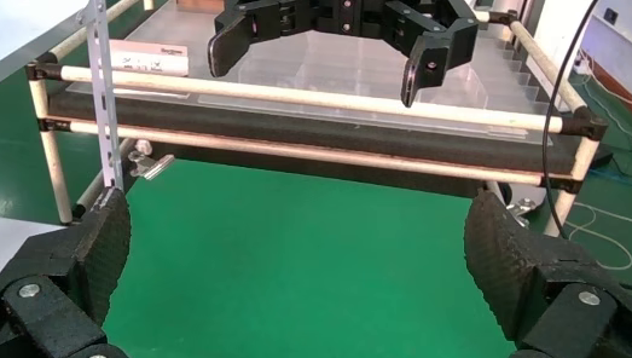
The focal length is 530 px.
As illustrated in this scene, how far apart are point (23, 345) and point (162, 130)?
2.914 ft

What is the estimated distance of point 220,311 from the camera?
1.942ft

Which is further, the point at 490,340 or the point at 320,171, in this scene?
the point at 320,171

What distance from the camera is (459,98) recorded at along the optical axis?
1.058 meters

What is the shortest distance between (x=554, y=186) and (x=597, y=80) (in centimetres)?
254.2

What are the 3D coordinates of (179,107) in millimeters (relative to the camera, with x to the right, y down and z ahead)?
(-252, -133, 951)

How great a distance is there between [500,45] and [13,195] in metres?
1.733

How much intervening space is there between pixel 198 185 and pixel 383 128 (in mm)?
343

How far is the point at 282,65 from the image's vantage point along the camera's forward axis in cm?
118.1

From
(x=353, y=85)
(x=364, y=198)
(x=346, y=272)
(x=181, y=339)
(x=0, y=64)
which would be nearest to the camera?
(x=0, y=64)

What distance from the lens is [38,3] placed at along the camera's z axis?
0.562 m

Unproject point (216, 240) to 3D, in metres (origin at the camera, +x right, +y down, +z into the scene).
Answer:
(-0.133, 0.081, 0.691)

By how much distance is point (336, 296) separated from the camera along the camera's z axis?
2.077 ft

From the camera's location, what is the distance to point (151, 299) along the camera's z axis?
59.4 centimetres

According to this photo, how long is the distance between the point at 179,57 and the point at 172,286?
59.7 centimetres

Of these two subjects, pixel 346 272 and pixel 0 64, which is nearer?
pixel 0 64

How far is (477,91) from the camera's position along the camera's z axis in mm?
1093

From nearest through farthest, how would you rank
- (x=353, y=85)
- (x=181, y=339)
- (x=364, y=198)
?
(x=181, y=339), (x=364, y=198), (x=353, y=85)

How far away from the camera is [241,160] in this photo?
0.922 m

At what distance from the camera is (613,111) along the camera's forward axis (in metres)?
2.832

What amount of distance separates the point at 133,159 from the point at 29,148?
1543 mm

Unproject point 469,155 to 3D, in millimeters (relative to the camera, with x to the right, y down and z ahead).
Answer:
(256, -40, 909)

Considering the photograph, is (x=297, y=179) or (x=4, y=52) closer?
(x=4, y=52)
